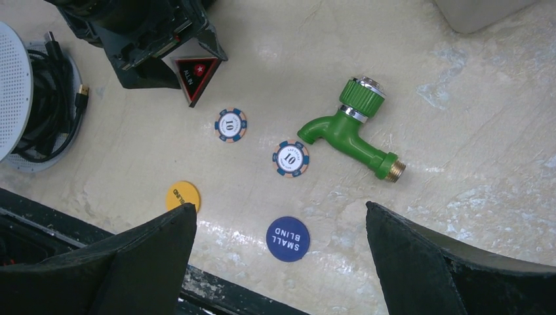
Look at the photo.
How much do the fingers need to go left or right to get in line with the perforated white disc located at (x=16, y=75)? Round it. Spell it out.
Answer:
Thirty-two centimetres left.
How far ahead along the tool axis is the yellow button located at (x=182, y=193) from the TCP? Round it. Spell it out.
Answer:
Twelve centimetres.
In which direction and by how much should the end effector translate sideways to align with the green toy faucet located at (x=362, y=96)? Round it. Spell it out.
Answer:
Seven centimetres right.
What's the left-right separation from the fingertips to the yellow button located at (x=182, y=193)? Round it. Spell it out.
Answer:
Twelve centimetres left.
What is the remaining forward travel for the fingers to reach the perforated white disc located at (x=16, y=75)? Round it. Spell it out.
Answer:
Twenty-three centimetres.
